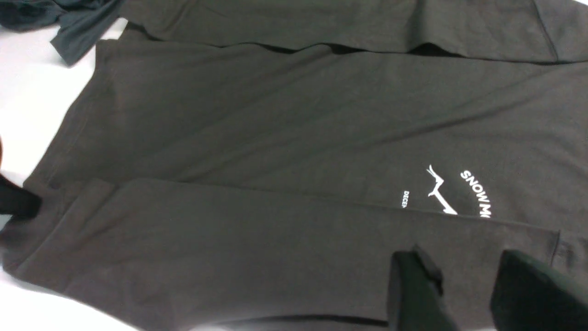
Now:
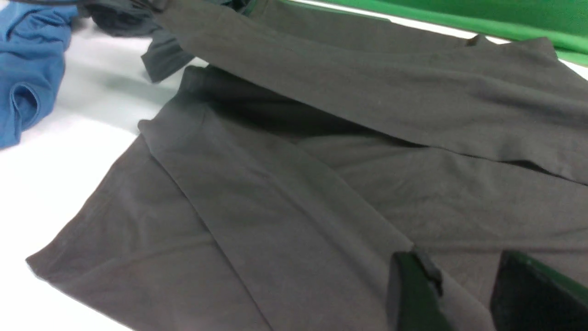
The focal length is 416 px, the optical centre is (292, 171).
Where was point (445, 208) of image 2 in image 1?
[362, 110]
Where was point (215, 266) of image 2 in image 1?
[163, 213]
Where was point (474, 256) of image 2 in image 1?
[393, 143]
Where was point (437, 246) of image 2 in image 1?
[359, 144]
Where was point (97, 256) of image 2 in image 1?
[48, 233]
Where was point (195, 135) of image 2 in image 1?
[119, 102]
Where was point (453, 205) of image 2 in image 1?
[368, 105]
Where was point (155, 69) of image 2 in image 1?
[68, 52]
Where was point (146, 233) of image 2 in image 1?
[91, 201]
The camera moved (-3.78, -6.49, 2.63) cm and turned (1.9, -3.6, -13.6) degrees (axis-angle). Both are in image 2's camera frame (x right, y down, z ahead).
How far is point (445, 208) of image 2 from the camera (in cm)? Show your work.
In image 1: (362, 110)
Lens distortion: small
With the camera's turn undone = (362, 110) rotated by (-1.9, 3.6, 13.6) degrees = (400, 145)
Disparity in y = 145 - 208 = -63 px
Pixels from centre = 145 - 171 = -26 px
Depth = (focal length * move down - pixels from centre * move ahead) / disparity = (416 * (-6.49) - (-26) * 2.63) / (-63) = (-2699.84 - (-68.38)) / (-63) = -2631.46 / (-63) = 41.8 cm
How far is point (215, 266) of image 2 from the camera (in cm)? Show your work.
In image 1: (163, 213)
Lens distortion: small
With the camera's turn undone = (163, 213) rotated by (-1.9, 3.6, 13.6) degrees = (183, 198)
Disparity in y = 198 - 266 = -68 px
Pixels from centre = 198 - 171 = 27 px
Depth = (focal length * move down - pixels from centre * move ahead) / disparity = (416 * (-6.49) - 27 * 2.63) / (-68) = (-2699.84 - 71.01) / (-68) = -2770.85 / (-68) = 40.7 cm
